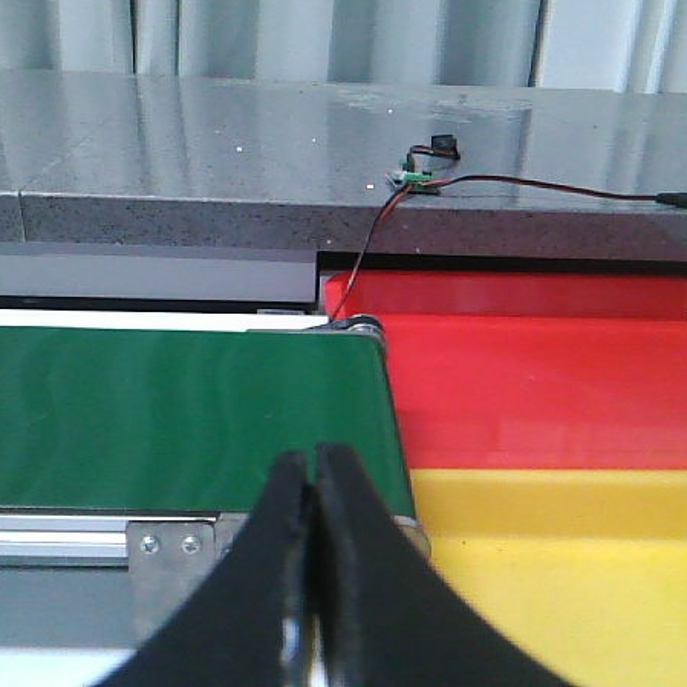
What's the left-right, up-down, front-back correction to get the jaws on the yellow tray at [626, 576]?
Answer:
Right by 14 cm; down by 17 cm; forward by 19 cm
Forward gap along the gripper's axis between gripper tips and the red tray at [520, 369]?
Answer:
38 cm
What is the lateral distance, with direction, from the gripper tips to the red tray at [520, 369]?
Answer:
Right by 14 cm
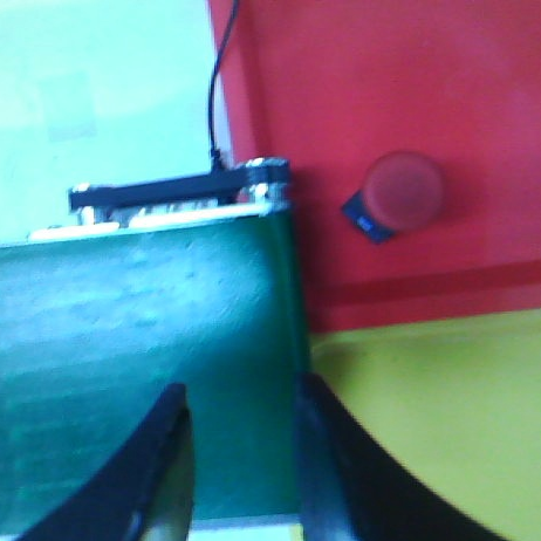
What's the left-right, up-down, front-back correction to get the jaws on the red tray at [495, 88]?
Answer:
Right by 14 cm; up by 5 cm; forward by 25 cm
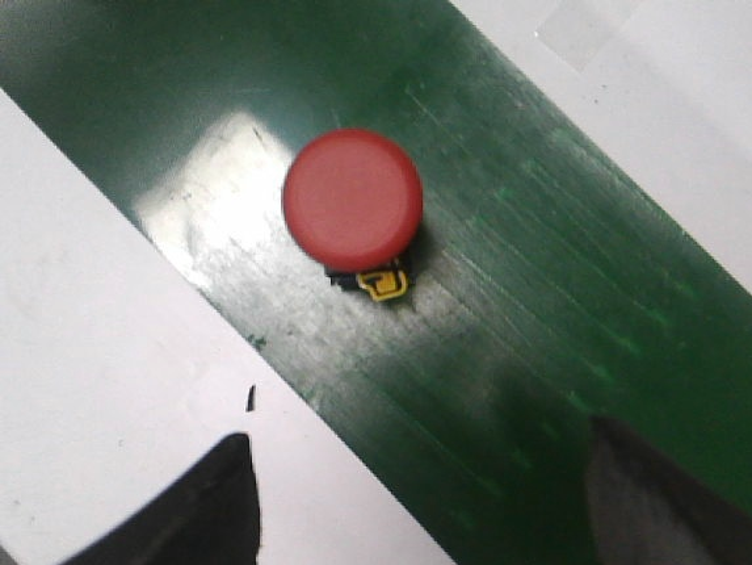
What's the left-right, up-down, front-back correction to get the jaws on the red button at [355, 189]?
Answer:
Left by 2 cm; up by 4 cm; forward by 6 cm
